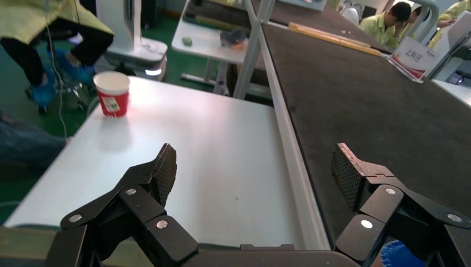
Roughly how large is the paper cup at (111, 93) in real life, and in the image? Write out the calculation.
Actual size ≈ 12.7 cm
Edges: (111, 71), (111, 117)
Size in the image = 117 - 71 = 46 px
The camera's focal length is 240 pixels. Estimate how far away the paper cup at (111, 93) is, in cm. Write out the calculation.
Depth = focal length × actual size / size in the image = 240 × 12.7 / 46 = 66.3 cm
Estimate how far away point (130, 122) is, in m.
0.704
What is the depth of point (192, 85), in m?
2.312
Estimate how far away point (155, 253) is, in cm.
7.8
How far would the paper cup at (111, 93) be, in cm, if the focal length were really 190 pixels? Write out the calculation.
Depth = focal length × actual size / size in the image = 190 × 12.7 / 46 = 52.5 cm
